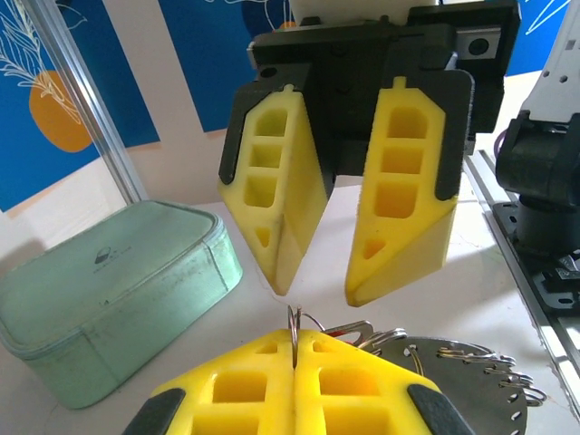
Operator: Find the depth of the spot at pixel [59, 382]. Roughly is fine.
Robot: It's 0.34 m away.
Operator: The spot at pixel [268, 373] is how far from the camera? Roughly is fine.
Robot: It's 0.07 m away.
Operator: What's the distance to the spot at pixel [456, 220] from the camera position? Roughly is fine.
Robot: 0.48 m.
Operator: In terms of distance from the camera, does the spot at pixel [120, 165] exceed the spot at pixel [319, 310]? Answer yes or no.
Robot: yes
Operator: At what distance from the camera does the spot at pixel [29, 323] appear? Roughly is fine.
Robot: I'd estimate 0.36 m.
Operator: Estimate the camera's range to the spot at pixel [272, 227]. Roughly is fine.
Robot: 0.11 m or so.
